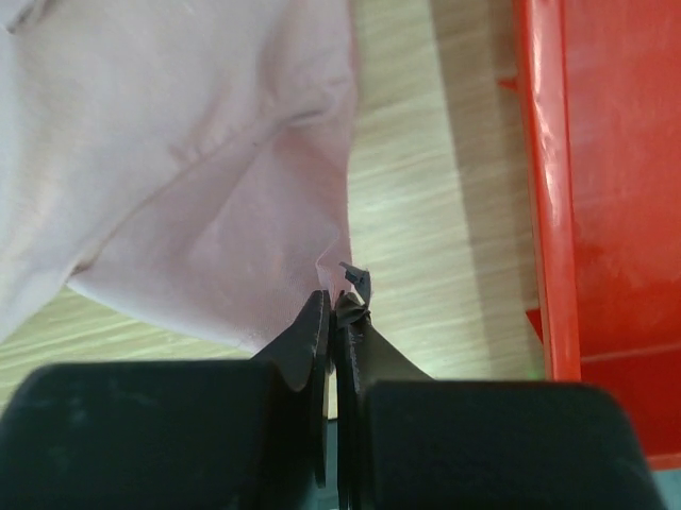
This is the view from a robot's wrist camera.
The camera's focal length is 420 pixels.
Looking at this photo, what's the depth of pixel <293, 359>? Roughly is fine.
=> 9 cm or so.
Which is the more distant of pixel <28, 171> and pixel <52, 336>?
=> I'd go with pixel <52, 336>.
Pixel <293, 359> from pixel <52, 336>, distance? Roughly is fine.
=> Close to 32 cm.
